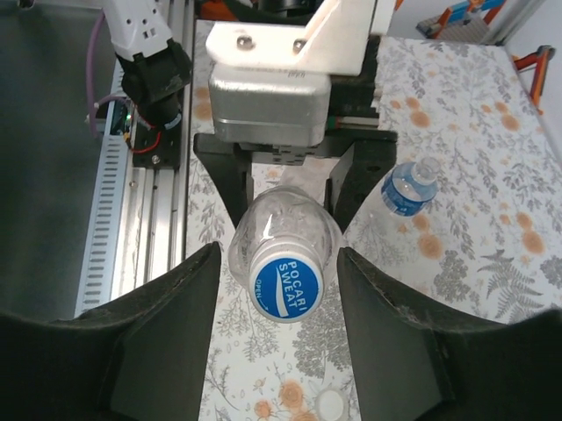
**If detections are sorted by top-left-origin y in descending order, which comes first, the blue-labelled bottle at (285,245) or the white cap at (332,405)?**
the white cap

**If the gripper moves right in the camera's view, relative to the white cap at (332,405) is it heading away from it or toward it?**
toward it

